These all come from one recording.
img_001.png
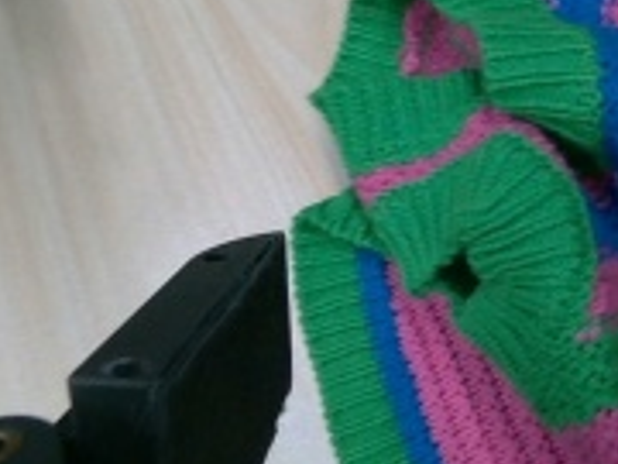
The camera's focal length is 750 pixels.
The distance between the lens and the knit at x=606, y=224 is 13.9 centimeters.
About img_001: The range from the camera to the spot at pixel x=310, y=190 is 20.7 centimeters.
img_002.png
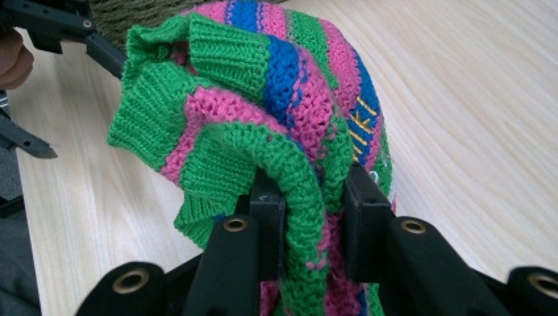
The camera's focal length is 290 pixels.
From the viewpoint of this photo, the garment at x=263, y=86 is 8.2 centimeters away.
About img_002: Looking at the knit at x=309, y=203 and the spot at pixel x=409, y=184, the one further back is the spot at pixel x=409, y=184.
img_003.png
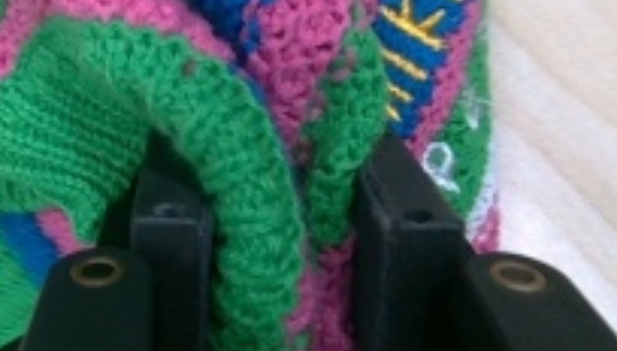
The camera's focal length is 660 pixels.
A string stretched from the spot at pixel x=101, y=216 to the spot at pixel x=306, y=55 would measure 3.8 centimeters.
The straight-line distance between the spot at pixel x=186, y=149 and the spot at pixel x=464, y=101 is 5.5 centimeters.
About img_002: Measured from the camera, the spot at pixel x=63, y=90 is 30.0 centimeters away.
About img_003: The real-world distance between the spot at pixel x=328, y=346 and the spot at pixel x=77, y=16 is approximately 5.3 centimeters.
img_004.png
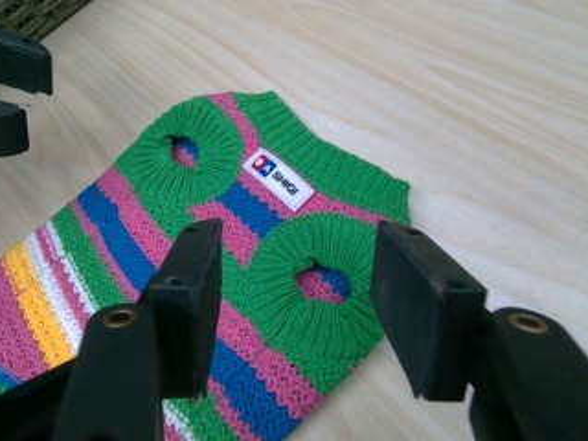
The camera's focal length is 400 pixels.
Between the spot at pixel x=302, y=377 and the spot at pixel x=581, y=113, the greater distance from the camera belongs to the spot at pixel x=581, y=113.
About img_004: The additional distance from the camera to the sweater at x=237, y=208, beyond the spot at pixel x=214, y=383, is 3.5 centimeters.
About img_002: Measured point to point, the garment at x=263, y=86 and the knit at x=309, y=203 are 3.6 centimeters apart.
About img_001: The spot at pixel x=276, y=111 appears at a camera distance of 22.0 centimeters.
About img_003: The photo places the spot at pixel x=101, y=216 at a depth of 9.3 centimeters.
